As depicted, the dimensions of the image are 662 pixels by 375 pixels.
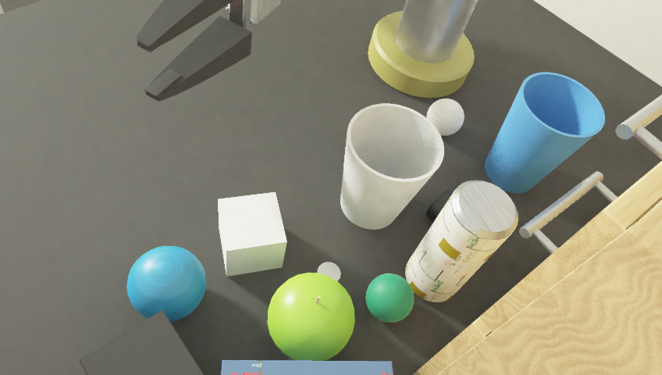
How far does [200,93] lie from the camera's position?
1.896 ft

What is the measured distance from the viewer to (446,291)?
45.2 cm

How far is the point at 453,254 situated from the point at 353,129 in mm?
142

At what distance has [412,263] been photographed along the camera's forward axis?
46.7cm

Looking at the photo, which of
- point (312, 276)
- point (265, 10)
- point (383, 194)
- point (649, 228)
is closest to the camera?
point (649, 228)

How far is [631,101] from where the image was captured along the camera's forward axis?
0.70 metres

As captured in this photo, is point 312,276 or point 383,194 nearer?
point 312,276

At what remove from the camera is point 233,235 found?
1.402 ft

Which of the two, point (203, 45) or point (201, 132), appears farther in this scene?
point (201, 132)

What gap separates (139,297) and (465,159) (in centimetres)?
38.1

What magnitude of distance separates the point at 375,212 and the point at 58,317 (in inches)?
11.24

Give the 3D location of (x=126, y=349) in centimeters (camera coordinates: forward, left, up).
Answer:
(35.3, 14.3, -11.3)

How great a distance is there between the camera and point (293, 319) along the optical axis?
386 mm

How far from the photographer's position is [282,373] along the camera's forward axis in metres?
0.35

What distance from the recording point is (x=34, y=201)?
471 mm

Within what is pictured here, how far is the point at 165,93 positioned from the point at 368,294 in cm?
24.1

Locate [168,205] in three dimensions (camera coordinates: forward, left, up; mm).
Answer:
(491, 158, -17)

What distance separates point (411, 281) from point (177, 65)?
0.28 meters

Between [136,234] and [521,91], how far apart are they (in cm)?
39.2

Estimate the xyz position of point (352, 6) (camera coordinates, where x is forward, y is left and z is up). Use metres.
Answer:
(0.715, -0.030, 0.255)

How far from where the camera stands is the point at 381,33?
636 mm

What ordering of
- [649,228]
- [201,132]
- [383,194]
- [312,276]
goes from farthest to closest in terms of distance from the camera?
[201,132], [383,194], [312,276], [649,228]

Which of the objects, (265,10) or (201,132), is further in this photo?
(201,132)
